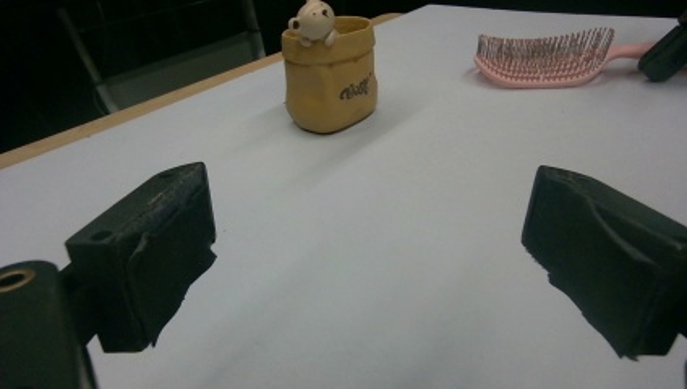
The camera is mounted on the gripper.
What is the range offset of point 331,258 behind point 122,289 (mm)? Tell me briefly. Roughly 132 millimeters farther from the camera.
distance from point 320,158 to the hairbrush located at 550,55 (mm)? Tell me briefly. roughly 257 millimeters
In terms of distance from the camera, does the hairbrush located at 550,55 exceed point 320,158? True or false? true
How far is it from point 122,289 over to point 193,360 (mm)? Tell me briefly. roughly 110 millimeters
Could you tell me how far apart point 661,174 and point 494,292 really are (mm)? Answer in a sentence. I'd say 155 millimeters.
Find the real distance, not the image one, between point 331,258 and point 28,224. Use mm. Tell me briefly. 223 millimeters
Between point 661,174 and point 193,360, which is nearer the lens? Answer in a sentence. Point 193,360 is closer.
